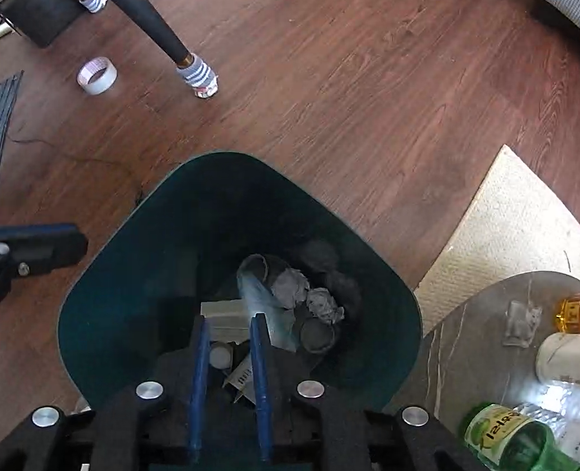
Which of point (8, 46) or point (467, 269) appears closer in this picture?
point (467, 269)

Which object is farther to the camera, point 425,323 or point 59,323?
point 425,323

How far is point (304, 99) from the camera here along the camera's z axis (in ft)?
1.880

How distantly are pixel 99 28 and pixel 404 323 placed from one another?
0.933 metres

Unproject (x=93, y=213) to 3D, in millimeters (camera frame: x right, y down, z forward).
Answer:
(-351, -40, 543)

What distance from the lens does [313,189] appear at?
0.533 m

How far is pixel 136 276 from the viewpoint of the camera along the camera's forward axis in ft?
0.945

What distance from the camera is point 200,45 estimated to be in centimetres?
62.1

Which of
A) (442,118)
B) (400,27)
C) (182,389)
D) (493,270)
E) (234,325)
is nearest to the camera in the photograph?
(182,389)

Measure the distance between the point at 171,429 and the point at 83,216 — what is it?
1.946 ft

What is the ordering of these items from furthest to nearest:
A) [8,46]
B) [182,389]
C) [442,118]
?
[8,46] → [442,118] → [182,389]

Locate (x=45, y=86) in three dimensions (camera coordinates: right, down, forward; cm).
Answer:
(-59.2, -38.1, 63.5)

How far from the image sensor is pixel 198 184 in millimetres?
264

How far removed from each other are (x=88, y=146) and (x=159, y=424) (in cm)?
66.6

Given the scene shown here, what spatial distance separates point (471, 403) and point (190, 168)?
383 mm

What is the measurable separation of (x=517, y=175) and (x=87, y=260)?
0.787m

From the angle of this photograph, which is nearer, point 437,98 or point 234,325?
point 234,325

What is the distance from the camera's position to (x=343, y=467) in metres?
0.057

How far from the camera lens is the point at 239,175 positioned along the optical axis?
264mm

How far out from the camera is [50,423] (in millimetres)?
55

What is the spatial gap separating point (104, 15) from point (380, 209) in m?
0.846

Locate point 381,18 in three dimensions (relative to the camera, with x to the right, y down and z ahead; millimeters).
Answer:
(219, -462, 617)

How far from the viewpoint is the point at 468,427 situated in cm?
29.7
